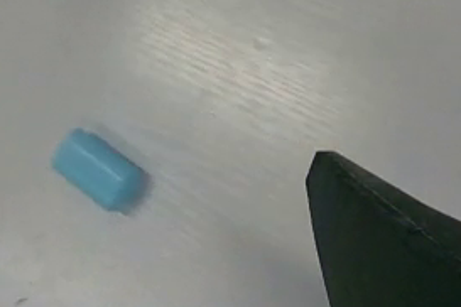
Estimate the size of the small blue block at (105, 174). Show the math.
Actual size ~ 4.5 cm
Edge pixels: (62, 142), (137, 199)
Size in pixels = sqrt((137 - 62)**2 + (199 - 142)**2) = 94 px
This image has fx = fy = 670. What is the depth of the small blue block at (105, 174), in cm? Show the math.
Depth = focal length * actual size / size in pixels = 670 * 4.5 / 94 = 32.1 cm
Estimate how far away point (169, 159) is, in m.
0.312
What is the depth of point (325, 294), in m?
0.278
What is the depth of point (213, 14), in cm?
31.3
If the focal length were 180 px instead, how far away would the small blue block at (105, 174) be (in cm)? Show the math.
Depth = focal length * actual size / size in pixels = 180 * 4.5 / 94 = 8.6 cm
